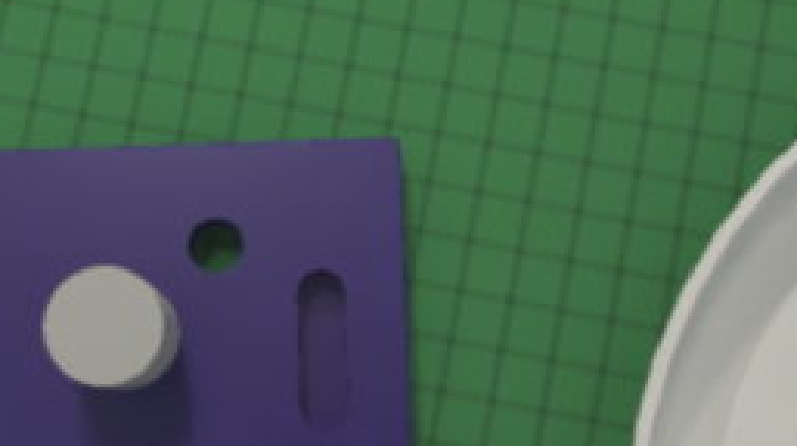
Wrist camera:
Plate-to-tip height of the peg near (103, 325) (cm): 2.2 cm
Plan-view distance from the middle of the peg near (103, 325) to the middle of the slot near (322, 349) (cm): 4.0 cm
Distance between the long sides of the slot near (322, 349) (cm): 1.0 cm
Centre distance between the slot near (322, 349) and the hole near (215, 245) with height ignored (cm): 3.1 cm
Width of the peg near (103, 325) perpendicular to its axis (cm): 2.2 cm
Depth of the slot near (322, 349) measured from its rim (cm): 0.7 cm
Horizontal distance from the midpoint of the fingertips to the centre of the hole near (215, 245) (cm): 5.4 cm
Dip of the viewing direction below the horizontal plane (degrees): 79°
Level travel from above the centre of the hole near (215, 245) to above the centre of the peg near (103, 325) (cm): 2.6 cm
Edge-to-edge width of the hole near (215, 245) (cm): 1.1 cm
